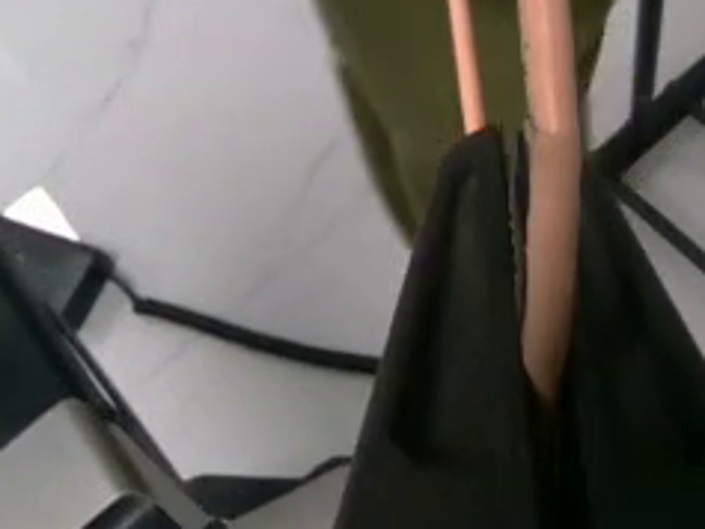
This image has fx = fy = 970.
range the spot at (84, 295) to the spot at (263, 468) (millimetres) ... 306
the spot at (209, 393) ↔ the spot at (49, 488) distance (millimetres) ... 730
the spot at (304, 43) depth (millimetres) ... 1268
the spot at (31, 405) vs the spot at (84, 295) farther ... spot at (84, 295)
the spot at (49, 488) vs the spot at (251, 182) farther ... spot at (251, 182)
the spot at (209, 393) camera range (millimetres) ... 1122
depth at the spot at (263, 468) (millimetres) ... 1082
